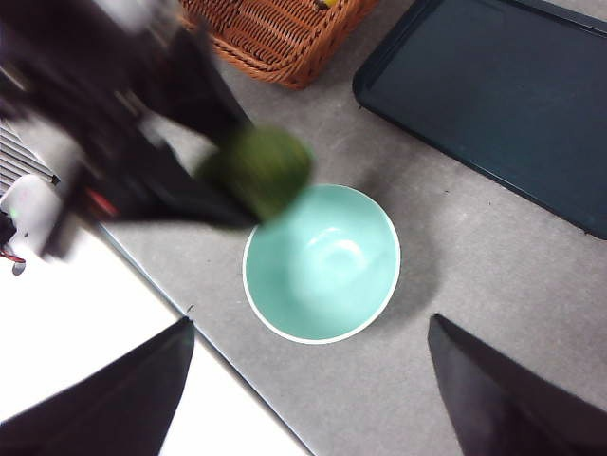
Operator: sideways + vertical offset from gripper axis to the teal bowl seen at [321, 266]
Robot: You'd move 0.8 cm right and 9.2 cm down.
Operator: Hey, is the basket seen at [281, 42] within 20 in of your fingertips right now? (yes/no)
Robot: Yes
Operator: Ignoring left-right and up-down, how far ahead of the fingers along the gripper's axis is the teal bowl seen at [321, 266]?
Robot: 22.5 cm from the fingertips.
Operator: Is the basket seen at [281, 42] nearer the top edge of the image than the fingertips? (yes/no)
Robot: Yes.
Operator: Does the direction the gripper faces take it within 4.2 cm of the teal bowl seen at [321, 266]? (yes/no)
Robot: No
